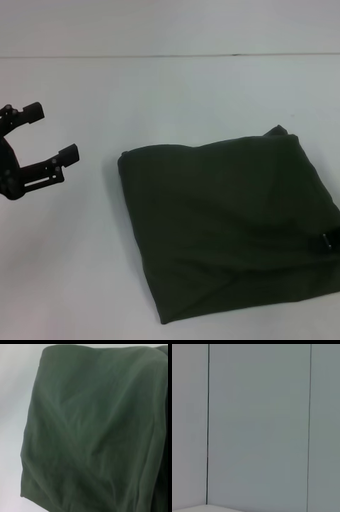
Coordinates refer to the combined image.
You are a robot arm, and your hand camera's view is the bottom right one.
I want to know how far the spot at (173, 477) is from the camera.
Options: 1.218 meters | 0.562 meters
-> 1.218 meters
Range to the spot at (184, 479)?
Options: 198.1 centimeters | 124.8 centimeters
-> 124.8 centimeters
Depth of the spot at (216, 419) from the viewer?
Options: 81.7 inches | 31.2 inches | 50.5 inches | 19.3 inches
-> 50.5 inches
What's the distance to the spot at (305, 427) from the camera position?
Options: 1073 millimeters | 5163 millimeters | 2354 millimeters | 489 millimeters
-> 1073 millimeters
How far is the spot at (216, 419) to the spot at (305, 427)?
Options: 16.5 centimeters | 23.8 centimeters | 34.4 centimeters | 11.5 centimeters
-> 34.4 centimeters
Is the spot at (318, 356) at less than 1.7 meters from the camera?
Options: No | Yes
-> Yes
